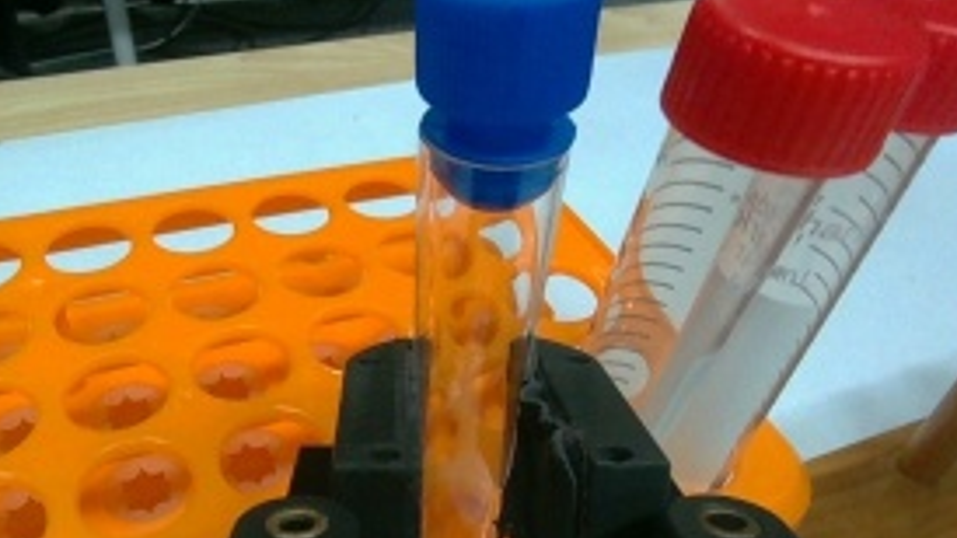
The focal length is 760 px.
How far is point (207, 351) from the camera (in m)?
0.14
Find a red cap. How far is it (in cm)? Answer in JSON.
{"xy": [798, 61], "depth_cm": 6.2}
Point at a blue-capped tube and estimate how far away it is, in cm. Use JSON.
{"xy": [504, 12], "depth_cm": 5.7}
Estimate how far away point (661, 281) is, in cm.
8.5
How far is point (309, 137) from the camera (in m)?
0.30
